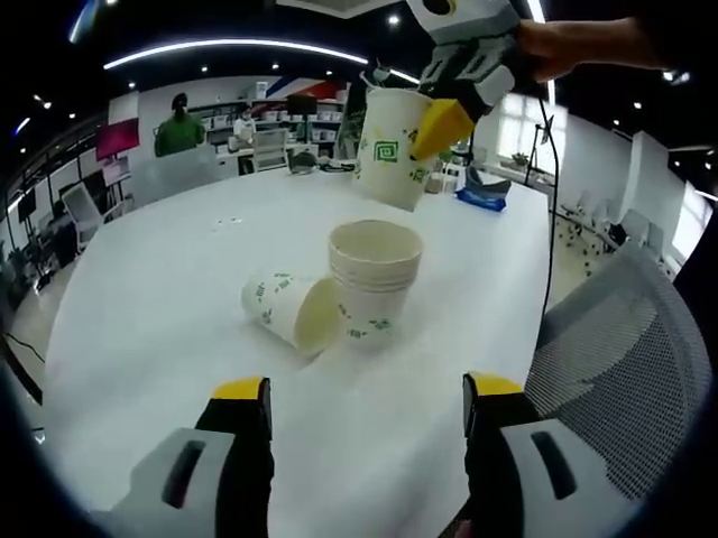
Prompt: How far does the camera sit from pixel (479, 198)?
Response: 68.9 cm.

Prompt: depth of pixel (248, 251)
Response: 36.7 cm.

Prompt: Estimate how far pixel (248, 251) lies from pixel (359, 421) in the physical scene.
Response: 32.0 cm.

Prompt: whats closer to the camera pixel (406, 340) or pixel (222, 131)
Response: Pixel (406, 340).

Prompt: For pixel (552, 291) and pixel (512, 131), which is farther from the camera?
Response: Pixel (512, 131).

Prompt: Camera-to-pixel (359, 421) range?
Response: 15.9 cm.

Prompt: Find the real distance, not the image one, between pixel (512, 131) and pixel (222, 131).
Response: 617.6 cm.

